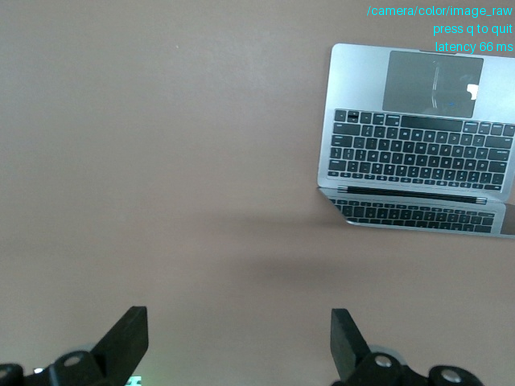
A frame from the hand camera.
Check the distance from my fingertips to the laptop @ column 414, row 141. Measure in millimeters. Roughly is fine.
416 mm
